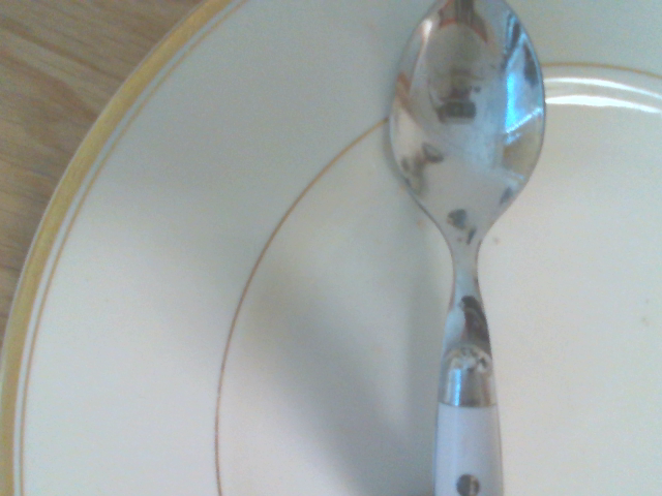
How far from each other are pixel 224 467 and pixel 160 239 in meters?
0.046

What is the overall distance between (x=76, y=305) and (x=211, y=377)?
28 mm

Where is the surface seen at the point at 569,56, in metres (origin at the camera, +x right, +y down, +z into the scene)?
(0.049, -0.038, 0.130)

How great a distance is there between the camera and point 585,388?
0.459 ft

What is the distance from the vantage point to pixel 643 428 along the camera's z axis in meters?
0.141

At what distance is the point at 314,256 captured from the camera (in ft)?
0.422

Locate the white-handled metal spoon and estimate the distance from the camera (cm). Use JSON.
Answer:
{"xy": [468, 238], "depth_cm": 12.8}

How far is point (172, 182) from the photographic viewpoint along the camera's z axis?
11.7cm

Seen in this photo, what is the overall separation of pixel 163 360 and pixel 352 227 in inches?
1.78

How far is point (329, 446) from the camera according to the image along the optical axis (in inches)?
5.09

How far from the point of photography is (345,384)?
13.0 cm

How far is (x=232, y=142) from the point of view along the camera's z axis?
11.9cm

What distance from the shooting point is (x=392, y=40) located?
0.402ft

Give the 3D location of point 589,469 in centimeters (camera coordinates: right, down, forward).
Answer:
(5.7, 5.0, 14.0)

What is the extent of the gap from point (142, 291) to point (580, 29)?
101mm
